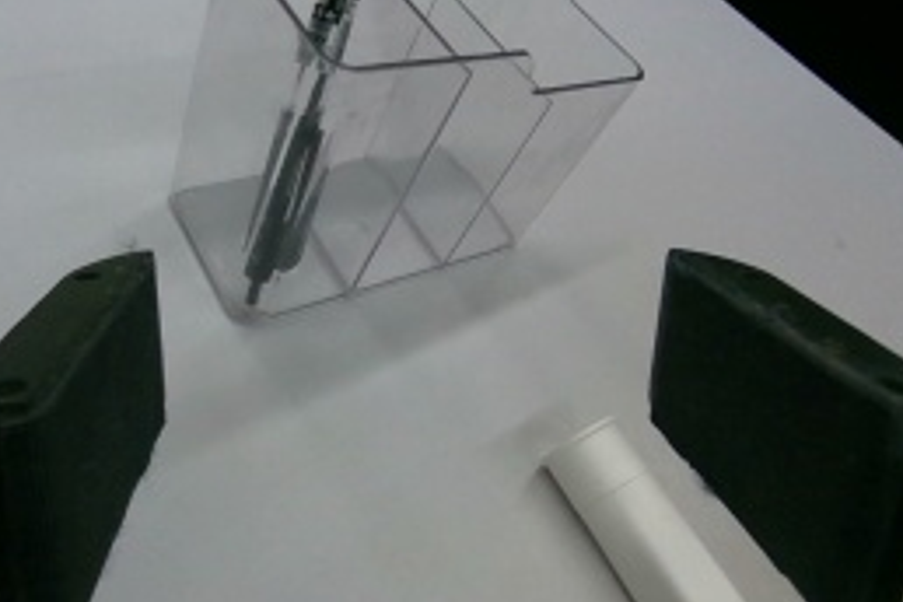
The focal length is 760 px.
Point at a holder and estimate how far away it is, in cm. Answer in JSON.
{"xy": [481, 78], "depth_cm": 19.3}
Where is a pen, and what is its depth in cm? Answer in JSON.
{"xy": [295, 169], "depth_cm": 18.8}
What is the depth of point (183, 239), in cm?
25.1
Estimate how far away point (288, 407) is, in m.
0.223
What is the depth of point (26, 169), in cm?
24.9
